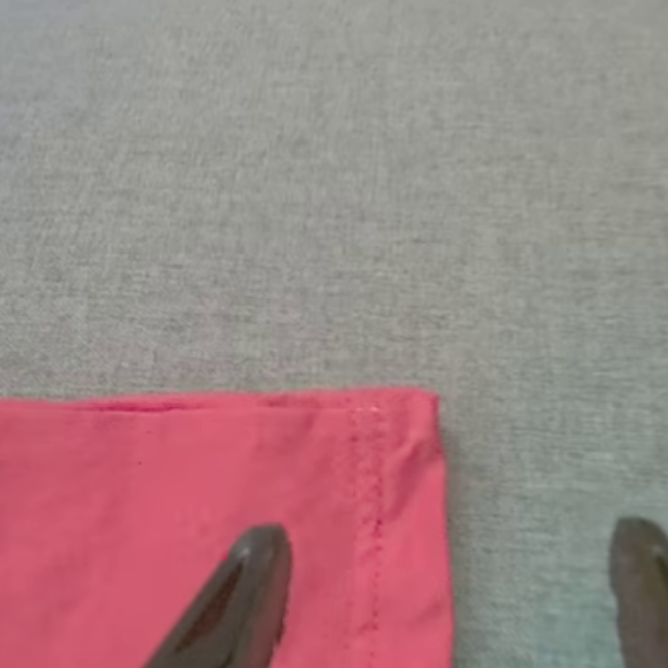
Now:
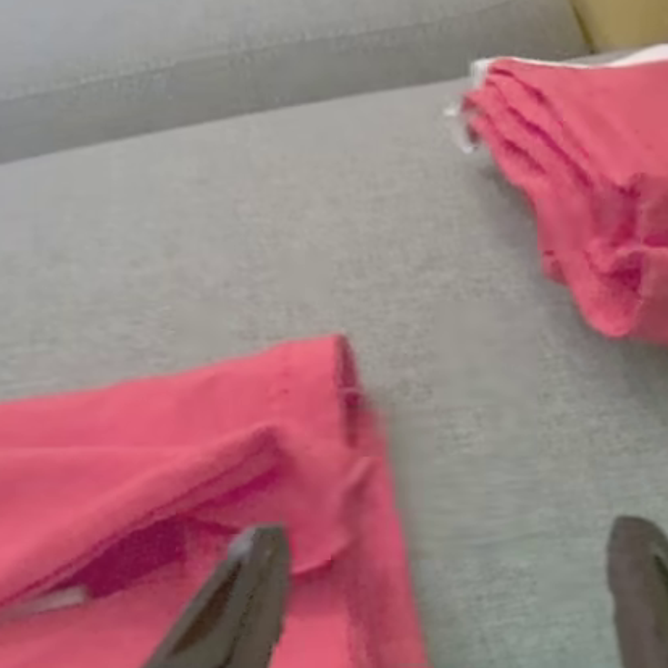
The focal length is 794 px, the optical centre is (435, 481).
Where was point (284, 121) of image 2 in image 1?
[444, 31]
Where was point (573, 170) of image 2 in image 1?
out of view
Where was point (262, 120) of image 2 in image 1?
[408, 15]
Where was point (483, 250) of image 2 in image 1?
out of view
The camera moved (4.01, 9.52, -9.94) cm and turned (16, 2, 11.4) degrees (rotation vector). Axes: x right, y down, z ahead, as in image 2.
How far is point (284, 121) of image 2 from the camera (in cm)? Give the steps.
In image 1: (444, 31)
Lens distortion: small
Without the rotation = (444, 31) rotated by (-16, -2, -11.4) degrees = (357, 297)
Shift in y = 297 − 121 = 176 px
Pixels from centre = 297 − 481 = -184 px
Depth = (focal length × move down − pixels from centre × move ahead) ÷ shift = (794 × 9.52 − (-184) × (-9.94)) ÷ 176 = (7558.88 − 1828.96) ÷ 176 = 5729.92 ÷ 176 = 32.6 cm
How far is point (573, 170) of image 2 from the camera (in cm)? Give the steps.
In image 1: out of view, so can't triangulate
Depth by eye ≈ 19.5 cm
